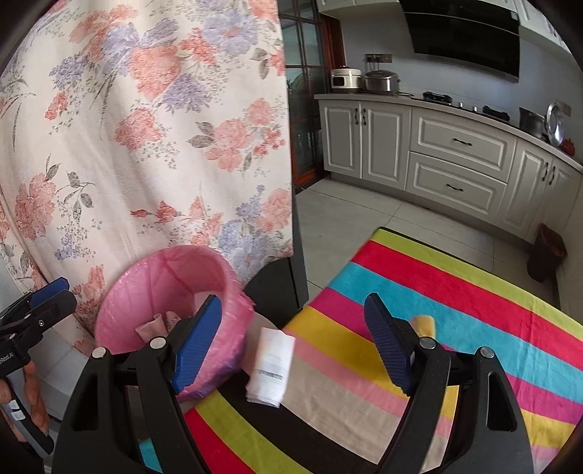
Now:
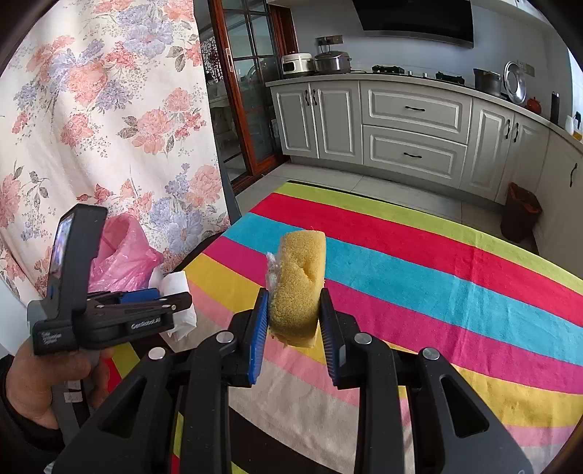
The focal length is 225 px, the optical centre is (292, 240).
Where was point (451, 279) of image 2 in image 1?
[518, 342]
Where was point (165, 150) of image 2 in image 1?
[242, 168]
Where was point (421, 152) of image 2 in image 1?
[463, 185]
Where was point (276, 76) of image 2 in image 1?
[322, 89]
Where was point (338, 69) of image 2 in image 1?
[388, 91]
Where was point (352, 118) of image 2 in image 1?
[400, 143]
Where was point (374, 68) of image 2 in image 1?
[425, 95]
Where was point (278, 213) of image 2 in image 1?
[384, 268]
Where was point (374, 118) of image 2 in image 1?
[422, 146]
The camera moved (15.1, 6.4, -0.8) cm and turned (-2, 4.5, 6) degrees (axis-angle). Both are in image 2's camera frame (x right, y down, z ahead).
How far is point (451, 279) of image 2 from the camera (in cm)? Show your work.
Same point in image 1: (518, 342)
Lens distortion: too large to triangulate
Depth by eye ≈ 21.7 cm
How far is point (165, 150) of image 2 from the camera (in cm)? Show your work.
Same point in image 1: (242, 168)
Lens distortion: too large to triangulate
Depth by eye ≈ 45.8 cm
